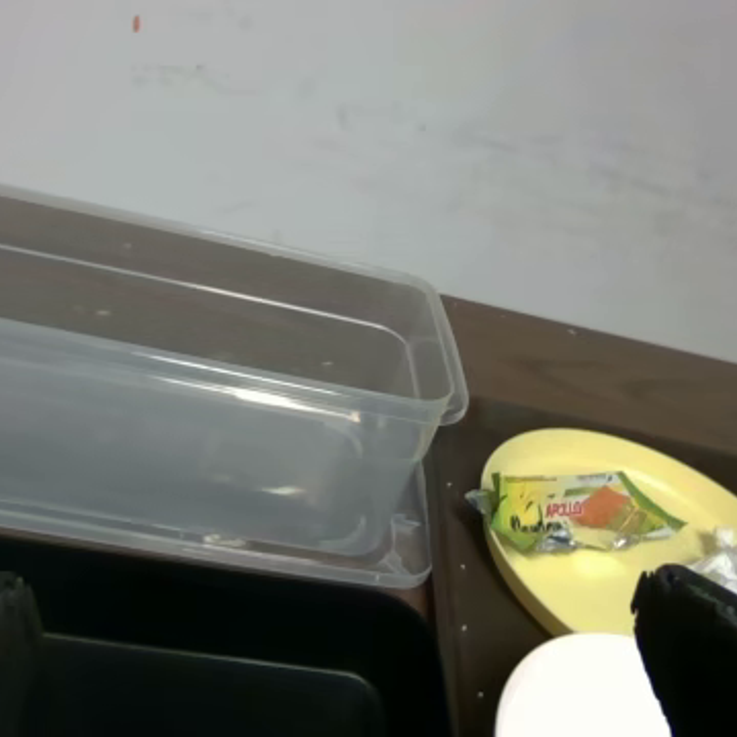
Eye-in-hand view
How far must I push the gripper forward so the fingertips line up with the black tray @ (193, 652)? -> Around 11.4cm.
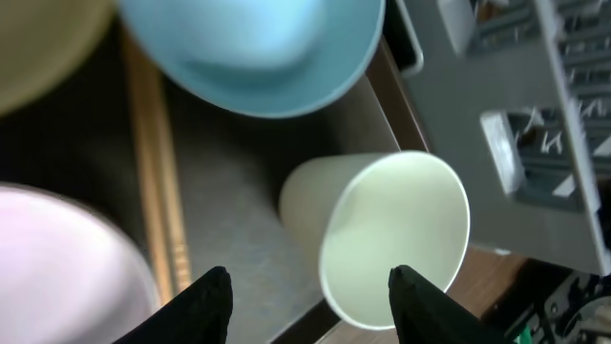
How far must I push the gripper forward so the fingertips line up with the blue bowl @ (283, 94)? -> Around 8.8cm.
